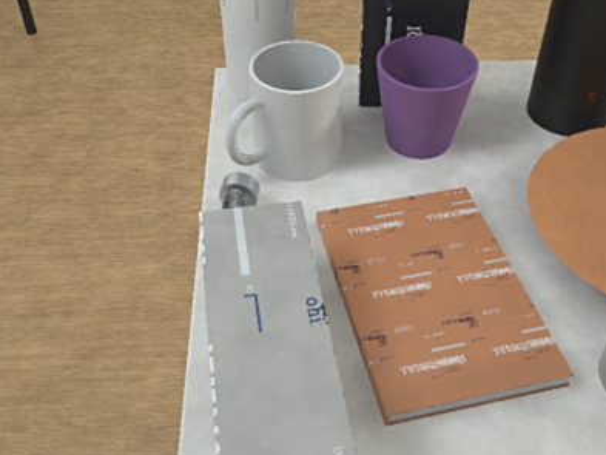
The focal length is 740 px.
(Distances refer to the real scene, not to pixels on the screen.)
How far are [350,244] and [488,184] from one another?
146 mm

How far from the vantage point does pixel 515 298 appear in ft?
1.733

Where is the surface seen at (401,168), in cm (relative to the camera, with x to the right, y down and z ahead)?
(8.6, -5.1, 64.6)

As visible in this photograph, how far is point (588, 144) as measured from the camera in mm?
641

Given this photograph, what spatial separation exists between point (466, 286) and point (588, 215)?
138 mm

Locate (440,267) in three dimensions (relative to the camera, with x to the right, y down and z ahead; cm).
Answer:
(10.1, 2.9, 54.9)

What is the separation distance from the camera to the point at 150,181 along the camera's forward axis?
1617mm

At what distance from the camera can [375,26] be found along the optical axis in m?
0.646

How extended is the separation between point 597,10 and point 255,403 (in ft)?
1.357

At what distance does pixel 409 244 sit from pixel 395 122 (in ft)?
0.400

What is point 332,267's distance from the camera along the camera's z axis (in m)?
0.563

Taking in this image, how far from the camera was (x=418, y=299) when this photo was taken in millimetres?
528

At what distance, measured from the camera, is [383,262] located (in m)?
0.553

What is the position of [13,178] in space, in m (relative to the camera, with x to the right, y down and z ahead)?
(-0.634, -0.108, 1.628)

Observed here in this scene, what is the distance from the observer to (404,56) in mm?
652

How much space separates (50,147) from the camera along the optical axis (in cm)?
170.2
